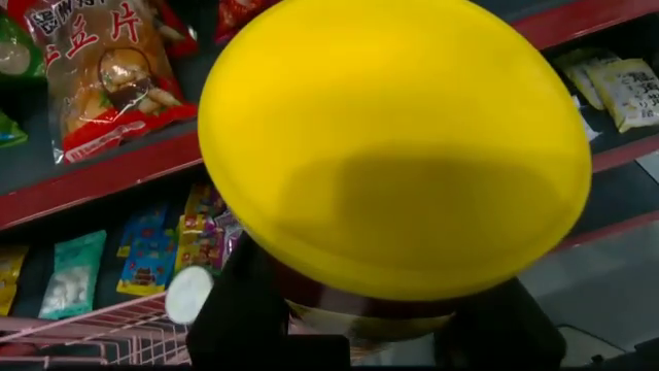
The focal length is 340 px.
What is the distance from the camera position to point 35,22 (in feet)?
1.385

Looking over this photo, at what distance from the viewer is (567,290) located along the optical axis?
992mm

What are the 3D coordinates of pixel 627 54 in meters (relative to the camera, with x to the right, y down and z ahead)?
(0.745, -0.347, 0.832)

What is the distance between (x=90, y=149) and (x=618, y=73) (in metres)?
1.075

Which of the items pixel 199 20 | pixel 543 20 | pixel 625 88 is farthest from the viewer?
pixel 625 88

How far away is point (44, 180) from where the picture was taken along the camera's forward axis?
0.411 meters

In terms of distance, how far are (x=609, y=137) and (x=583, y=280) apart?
0.490 meters

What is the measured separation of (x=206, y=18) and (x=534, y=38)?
0.467 metres

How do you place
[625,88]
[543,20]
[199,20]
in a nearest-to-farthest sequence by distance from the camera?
[543,20], [199,20], [625,88]

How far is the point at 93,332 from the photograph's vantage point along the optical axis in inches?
22.56

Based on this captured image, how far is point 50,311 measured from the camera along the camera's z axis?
0.768 m

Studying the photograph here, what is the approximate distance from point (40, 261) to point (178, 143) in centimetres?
80.1

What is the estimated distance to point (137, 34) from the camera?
0.397 m

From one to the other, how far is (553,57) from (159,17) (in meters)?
0.901

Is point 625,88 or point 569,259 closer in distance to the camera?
point 625,88

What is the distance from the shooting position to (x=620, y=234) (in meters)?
1.040

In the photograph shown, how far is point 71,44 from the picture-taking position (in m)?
0.406

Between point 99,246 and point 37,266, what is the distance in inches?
7.39

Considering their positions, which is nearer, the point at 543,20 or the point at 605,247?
the point at 543,20

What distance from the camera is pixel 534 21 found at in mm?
363

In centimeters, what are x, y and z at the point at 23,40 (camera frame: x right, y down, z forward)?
(-44.6, -22.2, 48.4)

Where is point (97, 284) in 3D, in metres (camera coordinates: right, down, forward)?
(-0.568, 0.225, 0.814)

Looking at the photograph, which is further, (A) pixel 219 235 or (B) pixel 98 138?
(A) pixel 219 235
